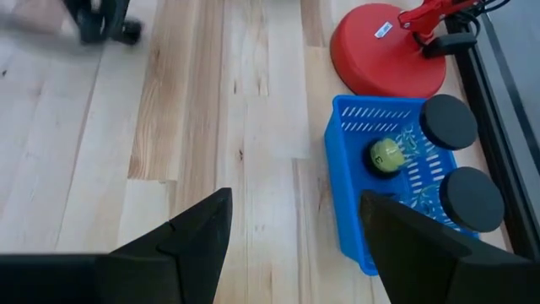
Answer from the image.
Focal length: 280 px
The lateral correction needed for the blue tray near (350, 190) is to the right.
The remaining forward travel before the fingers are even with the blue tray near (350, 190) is 10.6 centimetres.
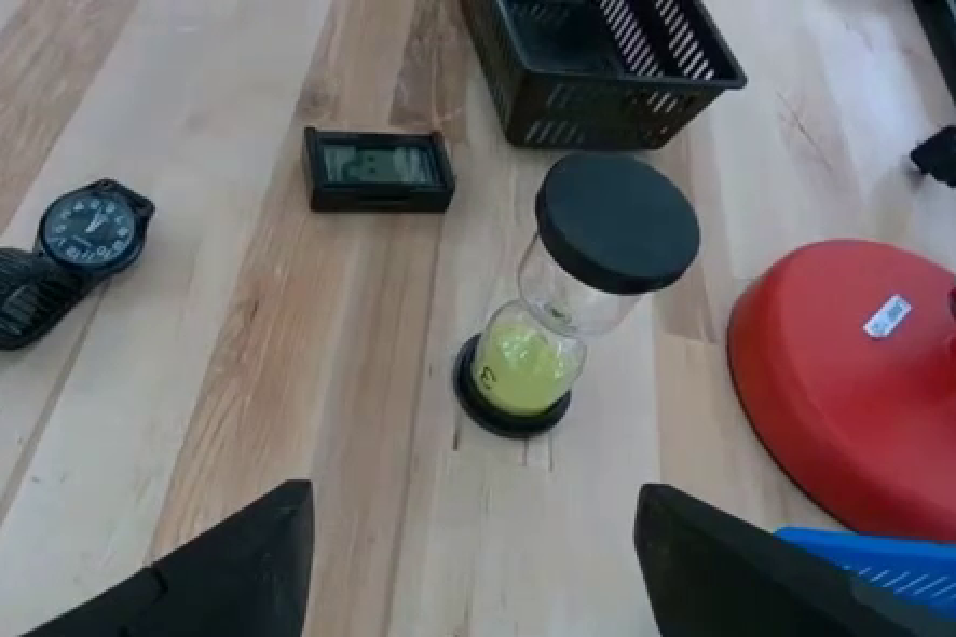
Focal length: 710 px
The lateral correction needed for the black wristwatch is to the left.
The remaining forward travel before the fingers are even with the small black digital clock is 22.2 centimetres.
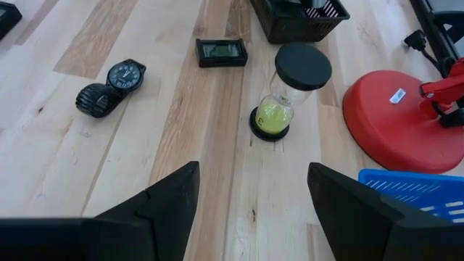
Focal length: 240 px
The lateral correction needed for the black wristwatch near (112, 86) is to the left.
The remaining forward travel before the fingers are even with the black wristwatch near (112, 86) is 15.1 centimetres.
